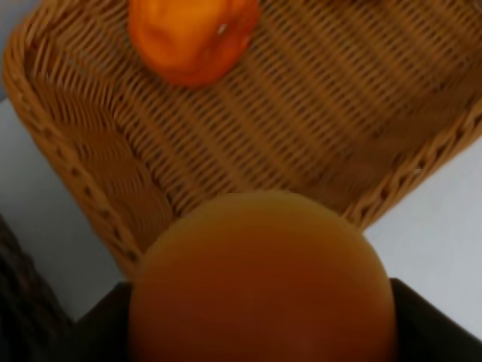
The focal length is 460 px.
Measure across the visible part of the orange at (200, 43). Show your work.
Real size ≈ 6.7 cm
Endpoints: (132, 43), (248, 43)
Size in pixels = 248 - 132 = 116 px
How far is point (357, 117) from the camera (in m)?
0.280
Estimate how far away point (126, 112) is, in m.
0.287
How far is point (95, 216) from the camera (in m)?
0.221
